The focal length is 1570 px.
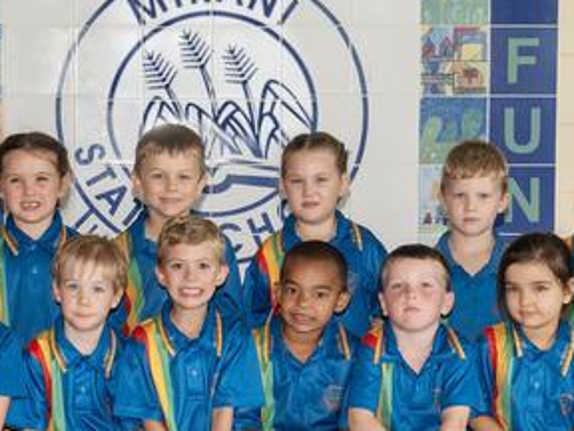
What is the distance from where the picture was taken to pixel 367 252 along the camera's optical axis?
4.51 metres

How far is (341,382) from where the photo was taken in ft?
13.3

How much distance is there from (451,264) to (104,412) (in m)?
1.10

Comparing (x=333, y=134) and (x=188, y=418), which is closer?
(x=188, y=418)

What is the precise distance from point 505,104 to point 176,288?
5.71 feet

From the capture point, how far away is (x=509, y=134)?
17.4 ft

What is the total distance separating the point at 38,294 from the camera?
4401 mm

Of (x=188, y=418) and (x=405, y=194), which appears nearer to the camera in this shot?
(x=188, y=418)

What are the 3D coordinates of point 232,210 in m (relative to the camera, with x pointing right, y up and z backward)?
(-0.18, 0.02, -5.29)

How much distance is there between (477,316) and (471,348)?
381mm

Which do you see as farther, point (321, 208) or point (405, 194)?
point (405, 194)

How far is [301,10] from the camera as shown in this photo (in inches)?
208

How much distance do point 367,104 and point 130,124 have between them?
80cm

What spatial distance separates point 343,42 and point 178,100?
0.58m

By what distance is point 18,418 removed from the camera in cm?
387

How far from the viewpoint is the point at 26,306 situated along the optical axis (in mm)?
4392

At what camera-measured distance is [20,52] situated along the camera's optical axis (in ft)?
17.2

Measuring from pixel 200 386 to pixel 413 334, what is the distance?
1.82ft

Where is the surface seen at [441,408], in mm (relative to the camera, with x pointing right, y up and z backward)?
(388, -483, -3946)

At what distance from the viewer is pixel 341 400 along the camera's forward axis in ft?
13.3

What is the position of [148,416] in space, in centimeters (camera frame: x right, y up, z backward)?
(-34, -50, -388)
